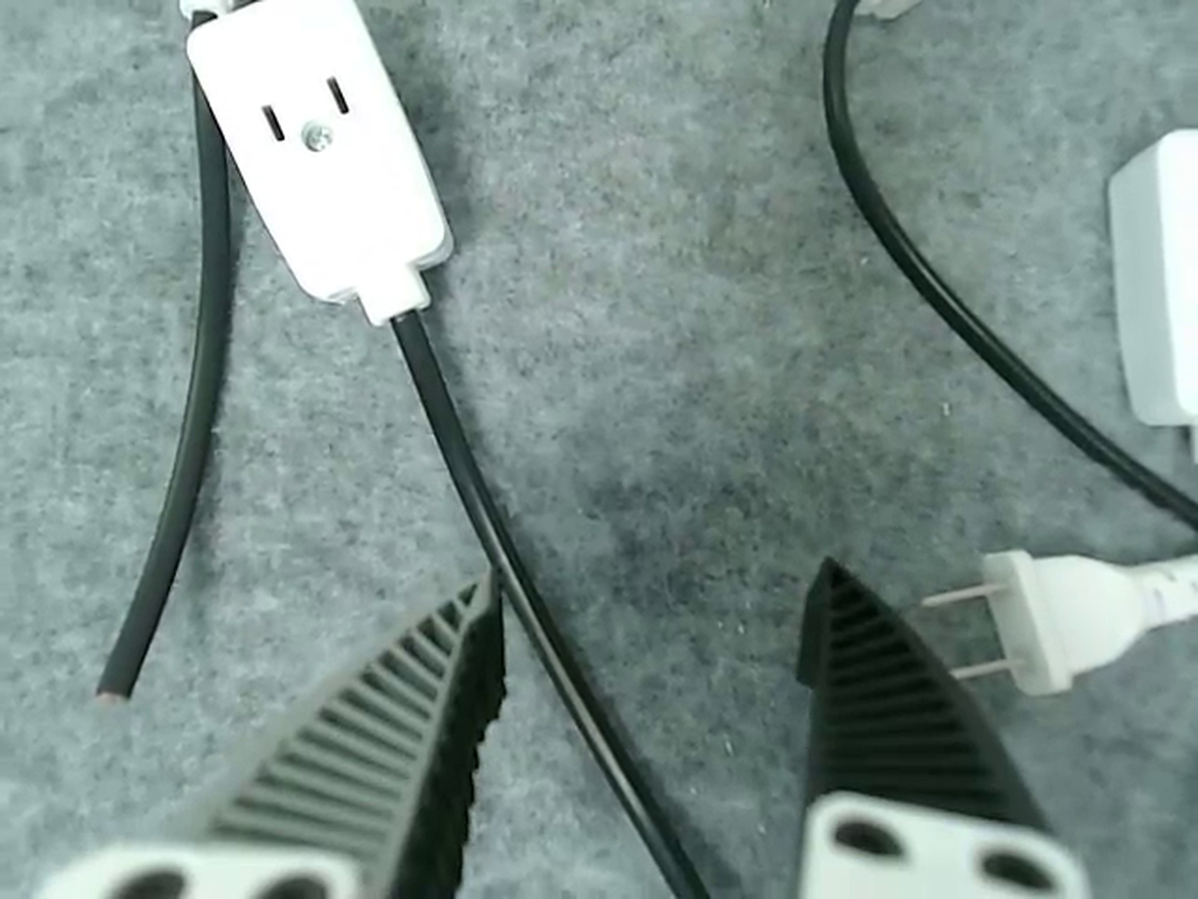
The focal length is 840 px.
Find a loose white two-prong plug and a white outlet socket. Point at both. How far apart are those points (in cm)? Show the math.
Loose white two-prong plug: at (1058, 620), depth ~ 14.1 cm
White outlet socket: at (322, 156), depth ~ 14.6 cm
Gap across the image ~ 14.7 cm
Depth gap = 14.6 - 14.1 = 0.5 cm
Total distance = sqrt(gap across the image**2 + depth gap**2) = sqrt(14.7**2 + 0.5**2) = 14.7 cm
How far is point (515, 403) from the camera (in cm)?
16.1
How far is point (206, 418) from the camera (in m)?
0.161
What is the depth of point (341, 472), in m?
0.161
